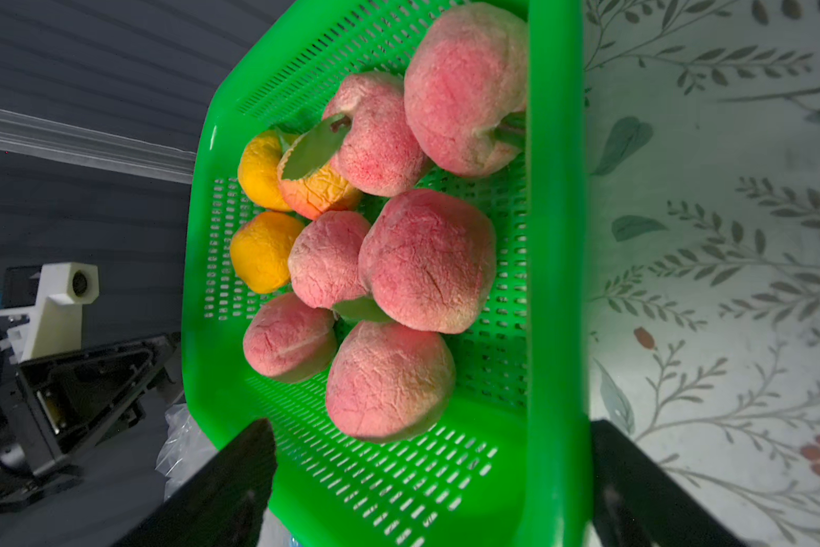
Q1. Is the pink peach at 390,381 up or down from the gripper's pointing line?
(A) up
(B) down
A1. B

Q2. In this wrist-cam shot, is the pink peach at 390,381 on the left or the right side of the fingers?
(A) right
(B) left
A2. B

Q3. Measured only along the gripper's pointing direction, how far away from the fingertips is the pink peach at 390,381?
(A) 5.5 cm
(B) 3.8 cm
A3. A

